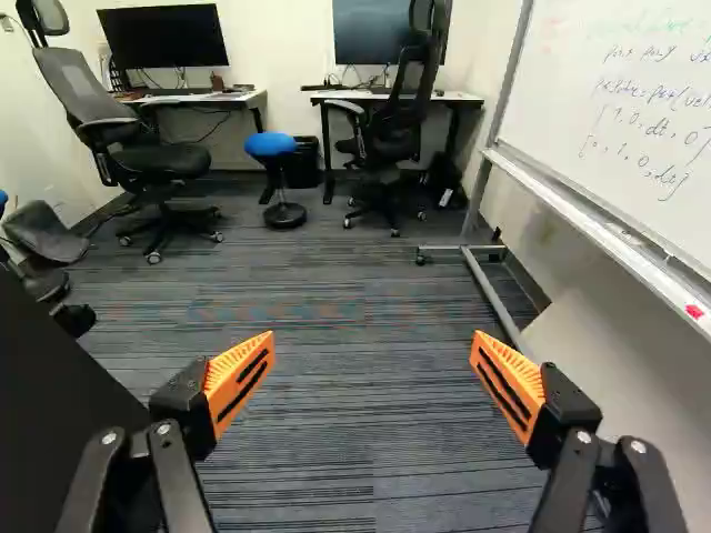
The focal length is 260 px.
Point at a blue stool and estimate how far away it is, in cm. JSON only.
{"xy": [272, 149], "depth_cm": 160.6}
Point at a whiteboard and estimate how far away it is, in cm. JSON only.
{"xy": [608, 108], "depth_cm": 66.0}
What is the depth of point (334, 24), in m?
1.814
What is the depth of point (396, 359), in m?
1.141
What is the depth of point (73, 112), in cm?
124.6
